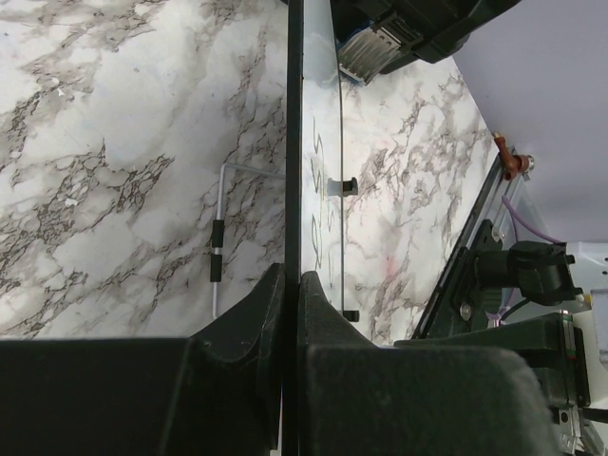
<question>I'd like the distance from the camera to the thin metal support rod seen at 217,250.</question>
<answer>I'd say 34.7 cm.</answer>
<question>Estimate the camera's range to point 509,109.</question>
<answer>Estimated at 71.7 cm.</answer>
<question>Find the distance between point 160,111 and the camera.</question>
<answer>Looks like 33.3 cm.</answer>
<question>I want to know how far point 142,87 is from the camera.</question>
<answer>Somewhere near 32.6 cm.</answer>
<question>Ranking point 353,98 and point 205,34 by distance from the camera, which comes out farther?</question>
<answer>Looks like point 353,98.</answer>
<question>Quick check: how far is point 353,98 from the thin metal support rod seen at 217,250?</question>
<answer>Roughly 28.6 cm in a straight line.</answer>
<question>How far into the scene is point 142,85, counting from the camera?</question>
<answer>Roughly 32.6 cm from the viewpoint.</answer>
<question>Compute the norm of the vector from point 142,85 to point 205,34.</question>
<answer>Close to 9.3 cm.</answer>
